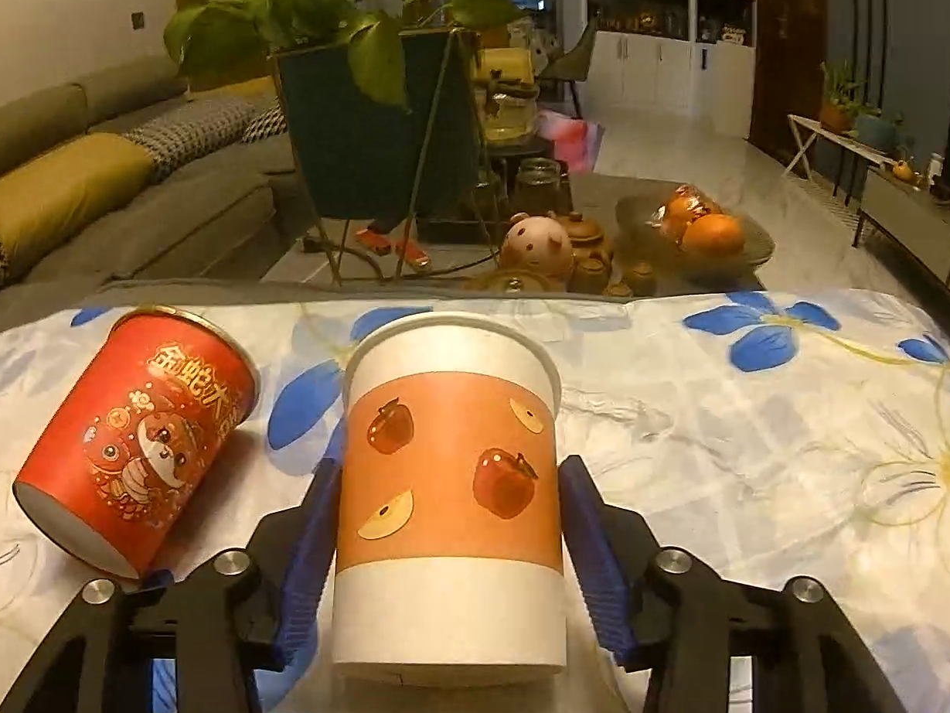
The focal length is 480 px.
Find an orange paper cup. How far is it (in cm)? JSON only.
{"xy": [451, 569], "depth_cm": 8.2}
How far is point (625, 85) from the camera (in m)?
3.84
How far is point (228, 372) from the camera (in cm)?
14.7
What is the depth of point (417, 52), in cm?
29.3
